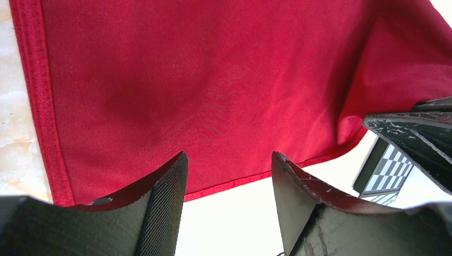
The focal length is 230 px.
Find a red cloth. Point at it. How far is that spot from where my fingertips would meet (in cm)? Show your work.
Where the fingertips would meet: at (229, 158), depth ≈ 14.9 cm
Red cloth: at (233, 80), depth ≈ 17.9 cm
Forward = object depth - fingertip depth = 17.9 - 14.9 = 3.0 cm
Right of the fingertips ≈ 0.3 cm
Down from the fingertips ≈ -5.6 cm
Distance = √(forward² + right² + down²) = √(3.0² + 0.3² + (-5.6)²) = 6.4 cm
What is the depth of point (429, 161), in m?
0.173
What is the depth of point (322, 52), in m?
0.229
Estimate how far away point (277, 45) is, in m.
0.191
